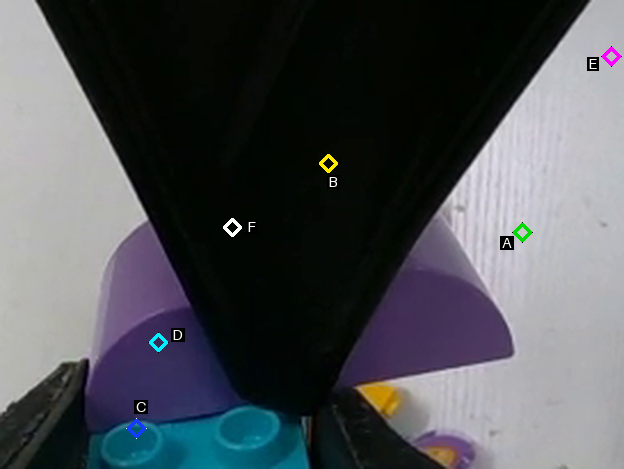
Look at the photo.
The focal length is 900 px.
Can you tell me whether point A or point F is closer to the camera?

That's point F.

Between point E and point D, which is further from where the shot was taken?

Point E is farther.

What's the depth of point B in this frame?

I'd say 10.8 centimeters.

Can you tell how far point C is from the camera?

I'd say 12.1 centimeters.

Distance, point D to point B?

Approximately 3.5 centimeters.

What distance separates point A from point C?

It comes to 32.0 centimeters.

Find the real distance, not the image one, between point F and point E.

It's about 35.7 centimeters.

